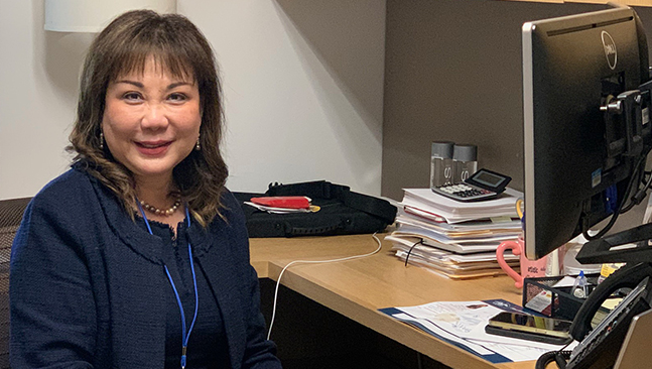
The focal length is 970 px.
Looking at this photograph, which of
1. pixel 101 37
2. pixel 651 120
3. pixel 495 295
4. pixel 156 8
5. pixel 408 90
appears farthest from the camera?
pixel 408 90

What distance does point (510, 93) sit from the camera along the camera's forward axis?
2619 mm

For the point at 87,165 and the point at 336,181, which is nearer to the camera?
the point at 87,165

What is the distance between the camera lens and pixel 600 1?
1772 millimetres

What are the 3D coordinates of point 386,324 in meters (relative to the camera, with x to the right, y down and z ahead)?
(0.12, 0.27, 1.87)

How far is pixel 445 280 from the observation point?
2167 mm

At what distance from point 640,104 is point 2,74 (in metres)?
1.86

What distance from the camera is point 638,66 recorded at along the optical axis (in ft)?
4.82

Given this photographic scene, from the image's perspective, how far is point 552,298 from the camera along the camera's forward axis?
6.03ft

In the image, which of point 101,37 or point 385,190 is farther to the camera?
point 385,190

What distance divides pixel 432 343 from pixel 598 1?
69cm

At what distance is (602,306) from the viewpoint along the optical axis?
66.3 inches

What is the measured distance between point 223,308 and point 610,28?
0.77 m

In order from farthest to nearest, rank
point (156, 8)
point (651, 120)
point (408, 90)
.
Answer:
point (408, 90)
point (156, 8)
point (651, 120)

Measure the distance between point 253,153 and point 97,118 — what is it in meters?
1.39

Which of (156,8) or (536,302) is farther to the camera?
(156,8)

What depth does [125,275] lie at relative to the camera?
1.57 m

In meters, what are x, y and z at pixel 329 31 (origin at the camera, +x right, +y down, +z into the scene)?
(0.01, -0.49, 3.08)

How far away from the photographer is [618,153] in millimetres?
1357

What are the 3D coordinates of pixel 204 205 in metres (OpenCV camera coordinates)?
(-0.22, 0.04, 1.73)

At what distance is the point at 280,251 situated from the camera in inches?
96.0

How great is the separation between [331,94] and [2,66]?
1026mm

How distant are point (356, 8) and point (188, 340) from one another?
5.67 feet
